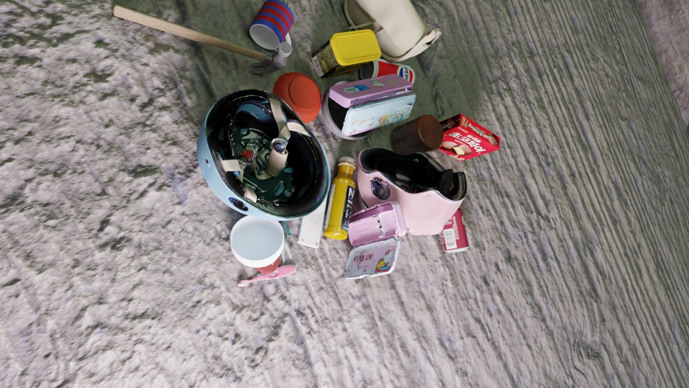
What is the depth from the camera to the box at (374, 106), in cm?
113.4
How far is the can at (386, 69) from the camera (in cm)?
124.8
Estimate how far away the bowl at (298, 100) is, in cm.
110.8
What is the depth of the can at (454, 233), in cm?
128.7
